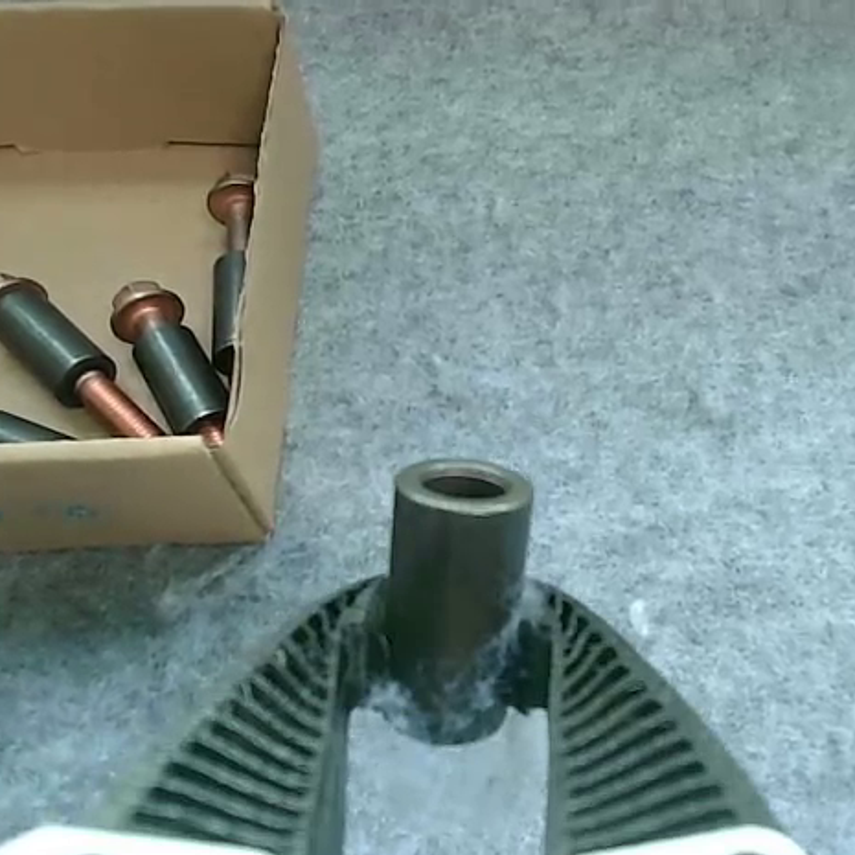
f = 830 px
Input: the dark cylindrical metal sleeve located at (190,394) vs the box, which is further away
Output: box
